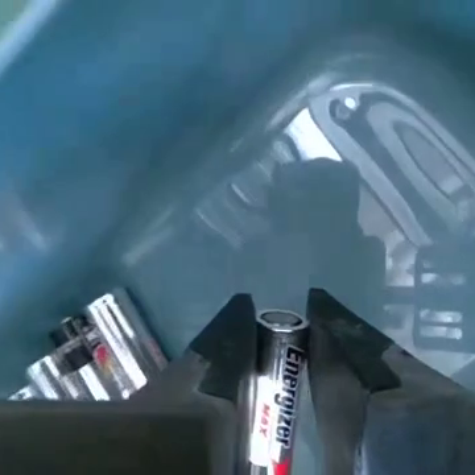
Question: Estimate how far from the lens the silver-black cylindrical battery at (276, 384) is. Measure in cm. Round it.
Answer: 9 centimeters

